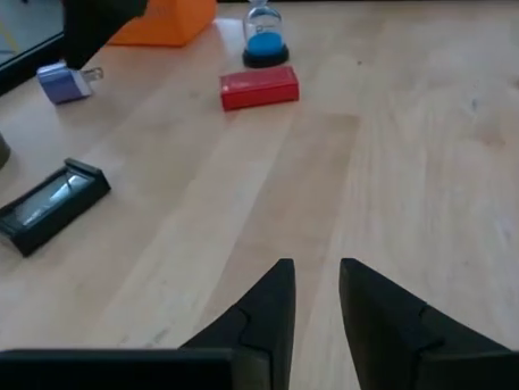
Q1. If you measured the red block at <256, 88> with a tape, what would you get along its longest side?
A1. 60 millimeters

